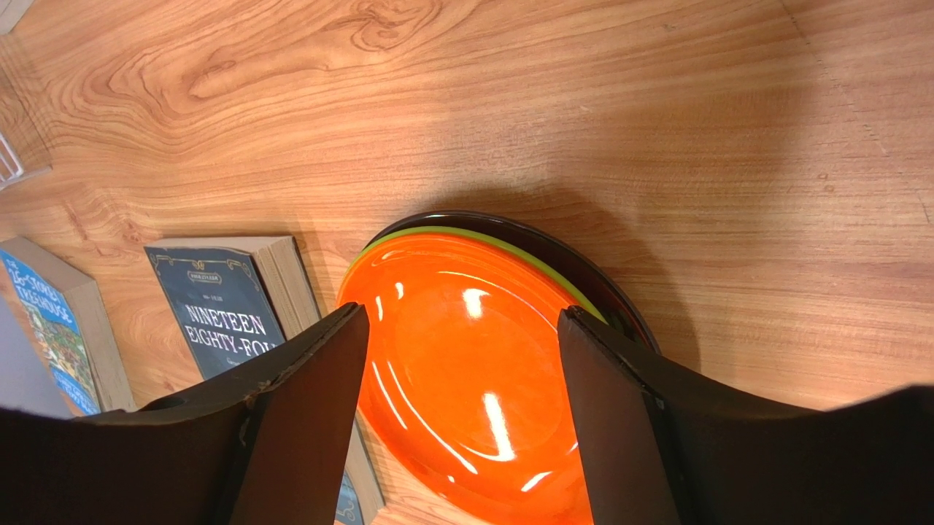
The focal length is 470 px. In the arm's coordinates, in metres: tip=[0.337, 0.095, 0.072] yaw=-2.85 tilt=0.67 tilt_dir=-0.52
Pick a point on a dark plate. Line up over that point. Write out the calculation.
Dark plate: pixel (527, 238)
Where the gripper would land: (495, 281)
Gap right in the picture ≈ 0.005 m
Gap up in the picture ≈ 0.013 m
Picture right, in the arm's axes = (cos(yaw), sin(yaw)) = (cos(-2.85), sin(-2.85)) = (-0.958, -0.287)
Picture up, in the arm's axes = (-sin(yaw), cos(yaw)) = (0.287, -0.958)
Move = gap right × picture right + gap up × picture up = 0.005 × (-0.958, -0.287) + 0.013 × (0.287, -0.958) = (-0.001, -0.014) m
New position = tip + move = (0.337, 0.095) + (-0.001, -0.014) = (0.336, 0.081) m
Length of the move = √((-0.001)² + (-0.014)²) = 0.014 m
Lined up to begin with (within 0.02 m)? 0.014 < 0.02, so yes
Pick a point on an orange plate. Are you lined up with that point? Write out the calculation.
Orange plate: pixel (465, 407)
Where the gripper would land: (495, 281)
Gap right in the picture ≈ -0.019 m
Gap up in the picture ≈ -0.073 m
Picture right, in the arm's axes = (cos(yaw), sin(yaw)) = (cos(-2.85), sin(-2.85)) = (-0.958, -0.287)
Picture up, in the arm's axes = (-sin(yaw), cos(yaw)) = (0.287, -0.958)
Move = gap right × picture right + gap up × picture up = -0.019 × (-0.958, -0.287) + (-0.073) × (0.287, -0.958) = (-0.003, 0.075) m
New position = tip + move = (0.337, 0.095) + (-0.003, 0.075) = (0.334, 0.170) m
Length of the move = √((-0.003)² + 0.075²) = 0.075 m
Lined up (within 0.02 m)? 0.075 ≥ 0.02, so no
